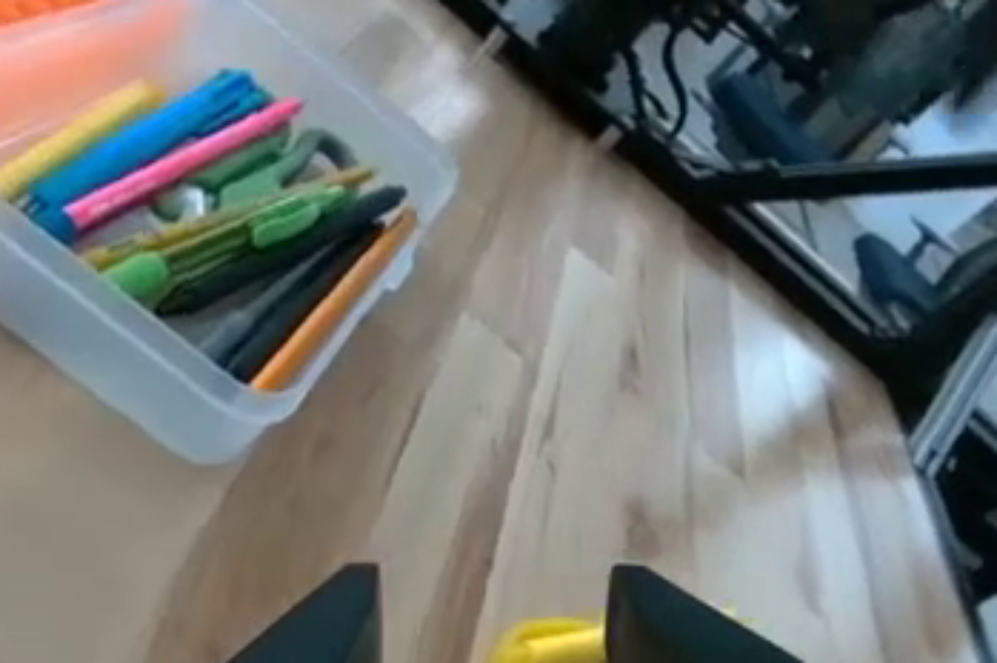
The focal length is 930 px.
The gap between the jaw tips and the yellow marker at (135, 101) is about 28.3 cm.
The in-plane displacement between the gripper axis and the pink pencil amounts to 10.7 cm left and 3.2 cm up.
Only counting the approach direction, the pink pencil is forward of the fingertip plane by 19.6 cm.
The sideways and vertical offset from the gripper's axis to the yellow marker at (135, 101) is 11.3 cm left and 6.1 cm up.
